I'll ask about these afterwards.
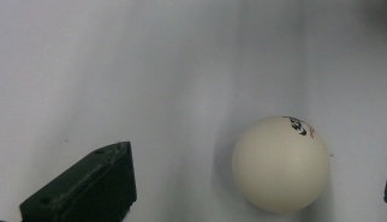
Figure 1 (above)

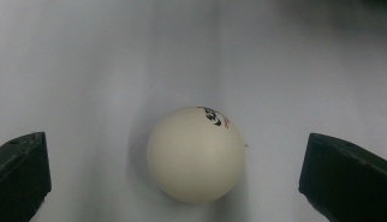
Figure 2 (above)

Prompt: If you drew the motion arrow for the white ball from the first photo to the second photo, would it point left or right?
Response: left

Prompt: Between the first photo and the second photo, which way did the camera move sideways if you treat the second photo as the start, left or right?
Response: left

